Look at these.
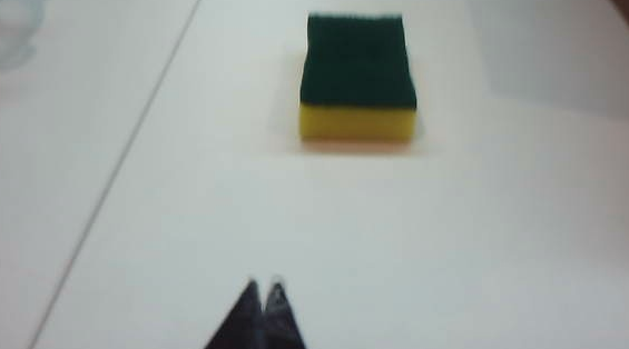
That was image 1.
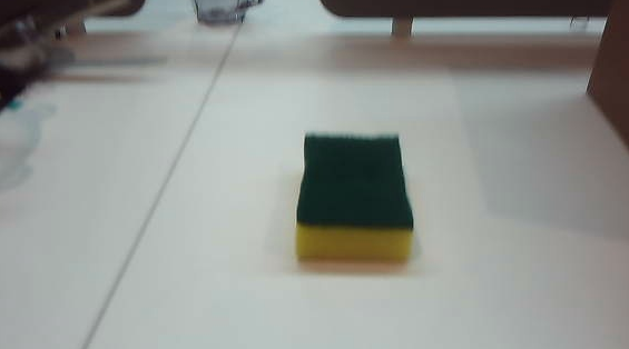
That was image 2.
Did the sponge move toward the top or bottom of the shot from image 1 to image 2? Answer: Bottom.
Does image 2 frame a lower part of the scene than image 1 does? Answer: No.
